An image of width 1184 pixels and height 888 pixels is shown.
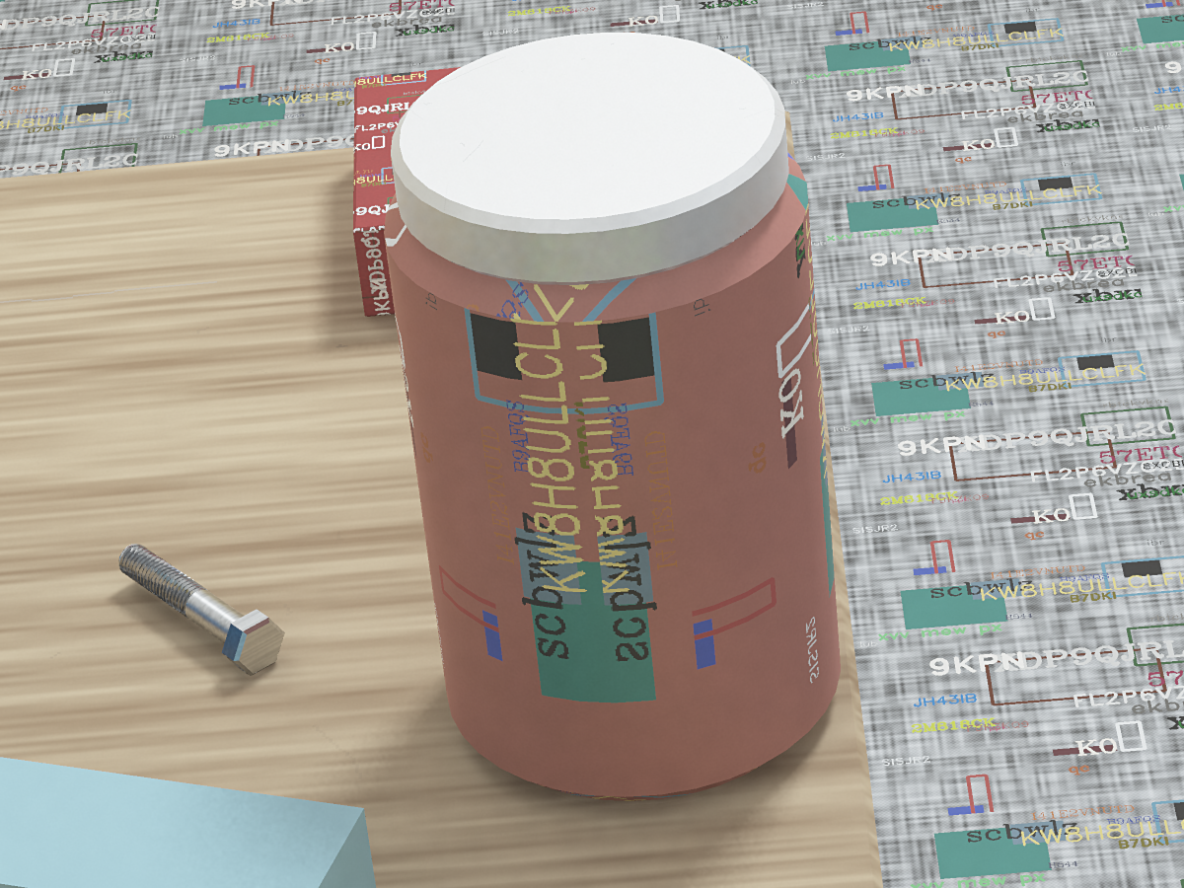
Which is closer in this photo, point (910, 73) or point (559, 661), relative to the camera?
point (559, 661)

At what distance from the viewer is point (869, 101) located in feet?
9.714

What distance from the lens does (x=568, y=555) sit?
834 mm

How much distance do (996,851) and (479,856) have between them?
4.651 ft

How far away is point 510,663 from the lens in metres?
0.858

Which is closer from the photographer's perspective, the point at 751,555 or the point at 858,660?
the point at 751,555

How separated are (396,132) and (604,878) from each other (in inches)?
6.30

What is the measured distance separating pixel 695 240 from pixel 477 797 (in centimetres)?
14.7

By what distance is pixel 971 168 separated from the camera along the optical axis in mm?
2869

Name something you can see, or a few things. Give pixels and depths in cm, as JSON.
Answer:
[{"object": "bolt", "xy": [206, 610], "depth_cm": 93.1}]

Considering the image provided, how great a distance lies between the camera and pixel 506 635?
85.4cm

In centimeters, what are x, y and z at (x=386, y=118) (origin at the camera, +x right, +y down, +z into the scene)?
(-5.4, -8.5, 107.9)

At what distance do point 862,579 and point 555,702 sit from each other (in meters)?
1.627

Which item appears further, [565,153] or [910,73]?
[910,73]

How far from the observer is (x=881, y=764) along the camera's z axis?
232.7 centimetres

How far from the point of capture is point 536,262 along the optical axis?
31.50 inches

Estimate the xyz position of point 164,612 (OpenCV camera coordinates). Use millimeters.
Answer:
(-98, 39, 948)

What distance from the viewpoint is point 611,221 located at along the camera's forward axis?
79.5 cm
